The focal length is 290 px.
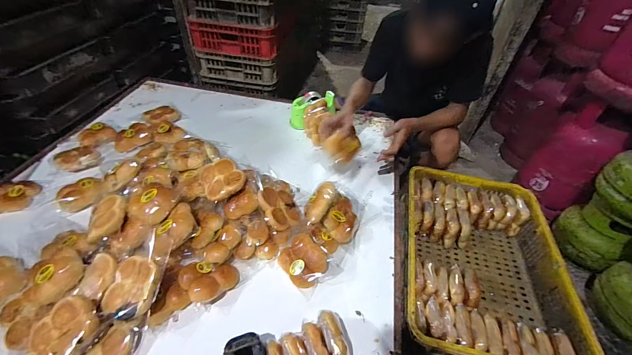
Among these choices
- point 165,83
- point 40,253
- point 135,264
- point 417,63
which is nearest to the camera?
point 135,264

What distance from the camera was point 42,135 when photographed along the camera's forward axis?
1.017 metres

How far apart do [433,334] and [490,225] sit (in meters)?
0.499

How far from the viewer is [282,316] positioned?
0.674 m

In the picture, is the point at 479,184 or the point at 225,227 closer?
the point at 225,227

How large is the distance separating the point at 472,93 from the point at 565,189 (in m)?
0.638

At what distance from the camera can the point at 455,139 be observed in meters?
0.952

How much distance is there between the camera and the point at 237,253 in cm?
72.6

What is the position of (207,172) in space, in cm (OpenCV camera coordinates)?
(-29.0, -1.4, 77.5)

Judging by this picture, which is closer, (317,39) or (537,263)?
(537,263)

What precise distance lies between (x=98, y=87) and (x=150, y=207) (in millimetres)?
764

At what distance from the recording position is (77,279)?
61.1 cm

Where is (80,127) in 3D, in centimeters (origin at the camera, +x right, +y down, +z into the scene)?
(-88.2, -18.9, 108.4)

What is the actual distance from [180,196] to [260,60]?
89.5 centimetres

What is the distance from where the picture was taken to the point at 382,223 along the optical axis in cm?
84.8

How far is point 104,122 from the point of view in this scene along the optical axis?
108.2 centimetres

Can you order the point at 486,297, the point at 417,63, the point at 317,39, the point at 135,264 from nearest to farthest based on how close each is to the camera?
the point at 135,264 < the point at 486,297 < the point at 417,63 < the point at 317,39

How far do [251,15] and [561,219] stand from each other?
1.531m

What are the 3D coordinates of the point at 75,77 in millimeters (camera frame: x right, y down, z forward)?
(-880, -366, 1057)

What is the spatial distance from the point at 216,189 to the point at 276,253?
8.89 inches

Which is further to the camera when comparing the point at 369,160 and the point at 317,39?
the point at 317,39

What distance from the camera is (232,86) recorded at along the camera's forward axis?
60.74 inches

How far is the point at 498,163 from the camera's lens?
1.581m
